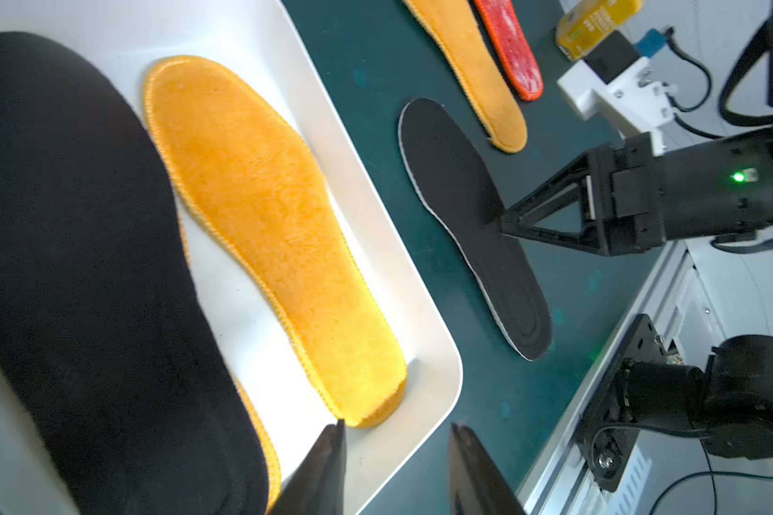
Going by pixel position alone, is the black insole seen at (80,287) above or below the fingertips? Above.
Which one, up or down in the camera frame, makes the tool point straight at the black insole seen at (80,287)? Up.
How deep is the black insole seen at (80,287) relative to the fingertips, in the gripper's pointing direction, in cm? 4.9 centimeters.
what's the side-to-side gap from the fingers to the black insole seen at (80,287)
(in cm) 13.2 centimeters left.
